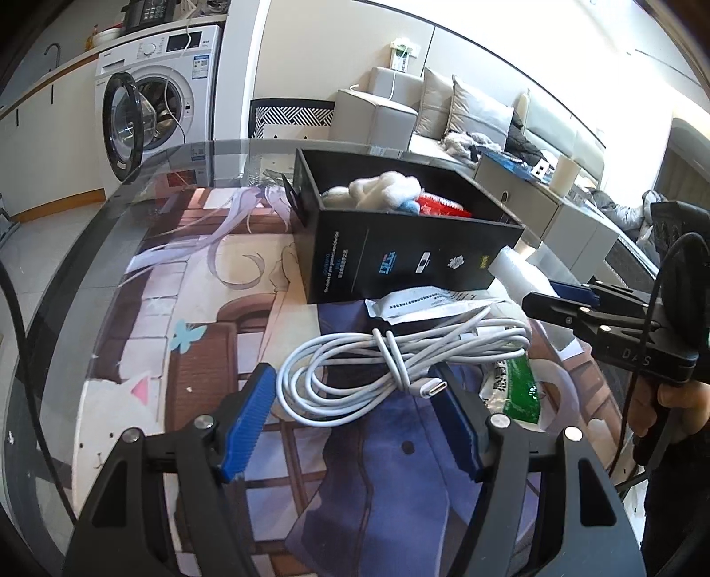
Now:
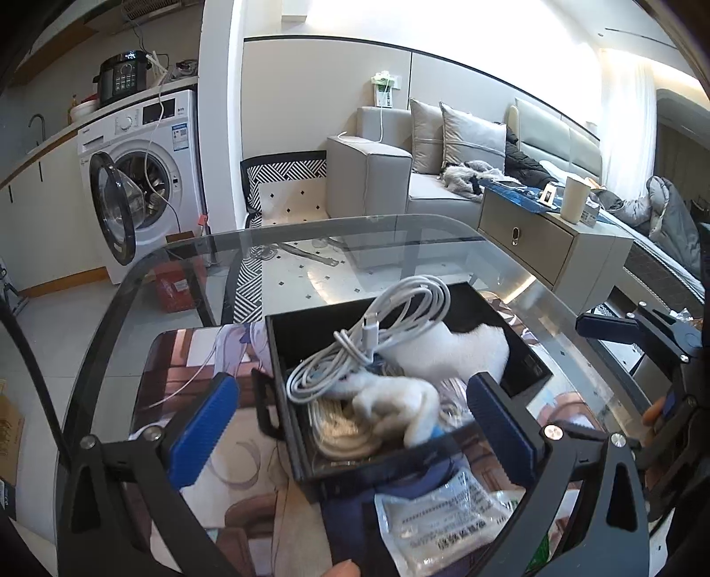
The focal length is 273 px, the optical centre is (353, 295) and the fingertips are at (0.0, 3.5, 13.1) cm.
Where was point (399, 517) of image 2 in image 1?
[387, 304]
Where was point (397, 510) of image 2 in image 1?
[386, 300]
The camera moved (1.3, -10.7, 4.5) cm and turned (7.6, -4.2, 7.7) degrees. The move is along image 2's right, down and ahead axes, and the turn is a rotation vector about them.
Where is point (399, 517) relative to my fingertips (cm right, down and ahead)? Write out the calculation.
Match in image 1: (387, 304)
Lens distortion: too large to triangulate
Depth ≈ 12.7 cm
Right of the camera ≈ 2.9 cm
Down from the camera ≈ 13.9 cm
From the fingertips = (right, down, depth) − fingertips = (2.9, 13.9, 12.7) − (0.0, 3.5, 13.1) = (2.9, 10.4, -0.4) cm
Between the fingers? no
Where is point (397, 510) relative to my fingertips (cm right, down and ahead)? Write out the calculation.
Match in image 1: (386, 300)
Lens distortion: too large to triangulate
Depth ≈ 13.2 cm
Right of the camera ≈ 2.8 cm
Down from the camera ≈ 13.7 cm
From the fingertips = (right, down, depth) − fingertips = (2.8, 13.7, 13.2) − (0.0, 3.5, 13.1) = (2.8, 10.2, 0.1) cm
Between the fingers? no
